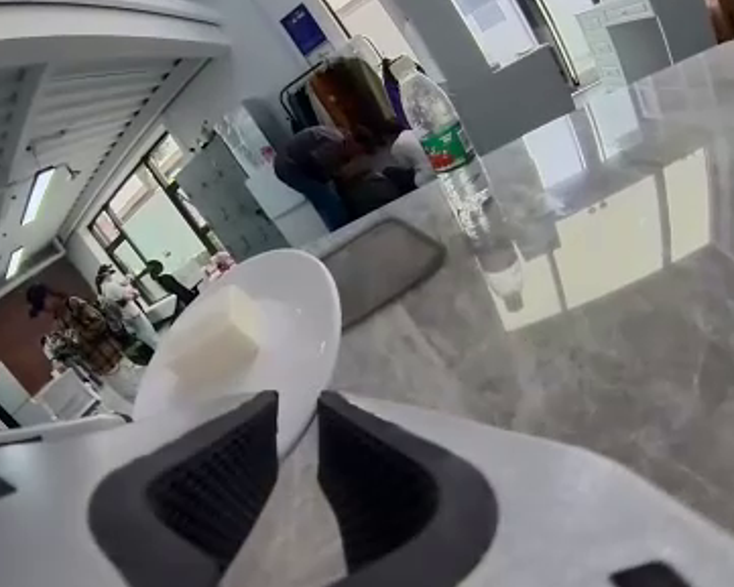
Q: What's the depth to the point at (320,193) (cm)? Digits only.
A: 206.0
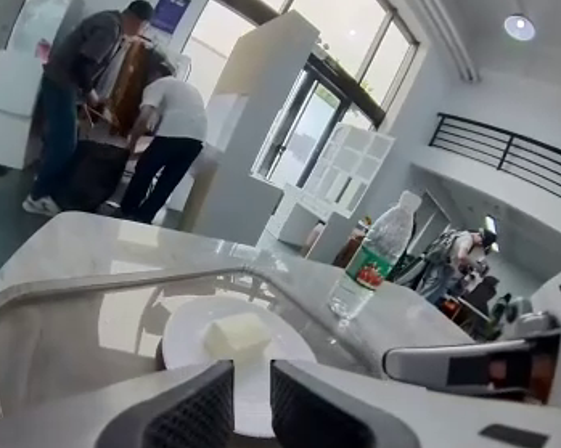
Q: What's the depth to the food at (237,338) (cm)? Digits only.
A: 19.0
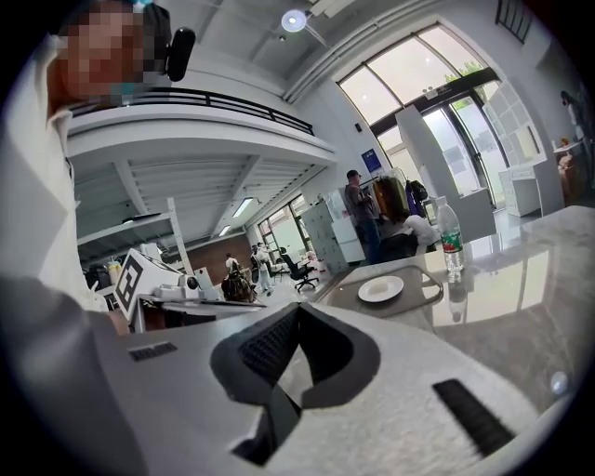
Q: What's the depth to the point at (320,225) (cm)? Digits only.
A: 339.6
